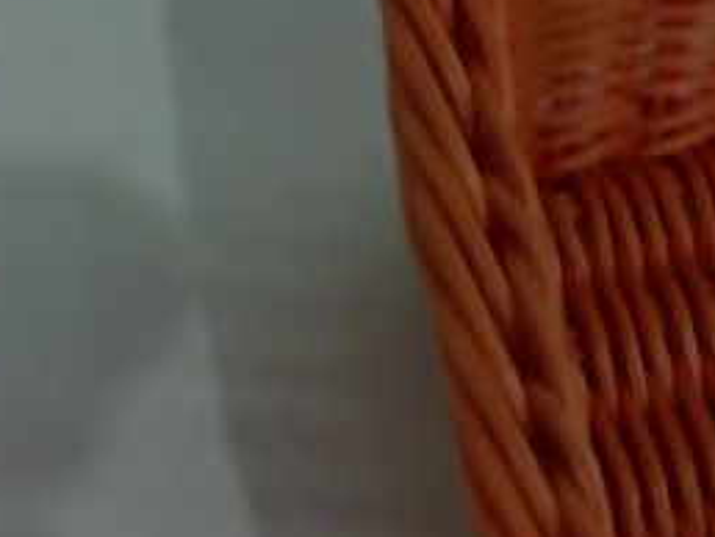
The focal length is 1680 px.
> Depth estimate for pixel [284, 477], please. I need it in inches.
13.7 inches
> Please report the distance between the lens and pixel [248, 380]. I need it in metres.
0.354 metres
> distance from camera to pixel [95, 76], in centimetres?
36.9 centimetres
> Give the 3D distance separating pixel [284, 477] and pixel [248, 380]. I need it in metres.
0.022 metres
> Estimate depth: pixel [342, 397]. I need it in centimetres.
35.8 centimetres
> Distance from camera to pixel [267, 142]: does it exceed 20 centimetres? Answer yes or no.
Yes
